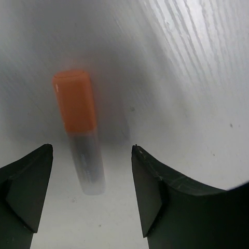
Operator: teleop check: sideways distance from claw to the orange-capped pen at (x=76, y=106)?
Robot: I'd say 0.9 cm to the left.
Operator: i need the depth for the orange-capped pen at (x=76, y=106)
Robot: About 13.2 cm from the camera.
